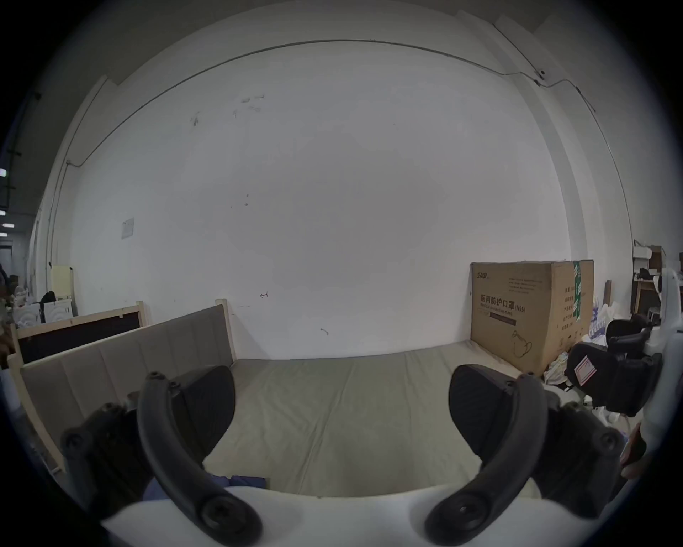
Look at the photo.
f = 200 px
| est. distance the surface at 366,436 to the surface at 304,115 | 65.5 inches. |
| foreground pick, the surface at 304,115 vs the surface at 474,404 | The surface at 474,404. |
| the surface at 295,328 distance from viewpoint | 43.2 inches. |
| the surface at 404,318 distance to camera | 43.2 inches. |
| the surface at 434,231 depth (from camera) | 42.5 inches. |
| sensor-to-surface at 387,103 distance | 41.1 inches. |
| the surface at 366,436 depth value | 18.7 inches. |
